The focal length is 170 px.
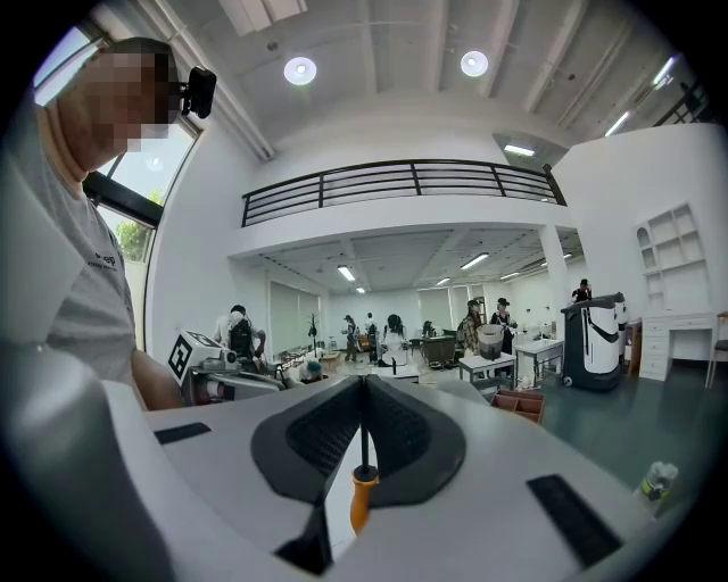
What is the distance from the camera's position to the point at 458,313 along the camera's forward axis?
5.733 m

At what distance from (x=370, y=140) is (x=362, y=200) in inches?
59.63

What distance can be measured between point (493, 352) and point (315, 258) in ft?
12.061

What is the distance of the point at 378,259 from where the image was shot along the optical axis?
4.128 meters

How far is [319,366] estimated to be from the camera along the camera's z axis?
3.170 m

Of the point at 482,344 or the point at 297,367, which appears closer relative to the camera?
the point at 482,344

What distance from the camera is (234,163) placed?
2248 mm

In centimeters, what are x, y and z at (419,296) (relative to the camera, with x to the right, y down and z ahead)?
(182.5, 4.5, 589.9)

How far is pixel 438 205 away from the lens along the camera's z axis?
2.069 metres

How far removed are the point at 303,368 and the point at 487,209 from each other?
419.5 cm

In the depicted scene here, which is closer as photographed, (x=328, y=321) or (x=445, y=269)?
(x=445, y=269)

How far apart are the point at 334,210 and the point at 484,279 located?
231.65 inches

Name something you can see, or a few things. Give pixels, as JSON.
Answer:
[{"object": "screwdriver", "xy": [362, 499]}]

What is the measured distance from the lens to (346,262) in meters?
4.046

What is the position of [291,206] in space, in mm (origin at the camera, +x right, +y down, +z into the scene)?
(-1243, -1462, 2520)

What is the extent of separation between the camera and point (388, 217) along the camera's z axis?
2.130 m

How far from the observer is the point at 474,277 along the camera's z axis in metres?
5.691
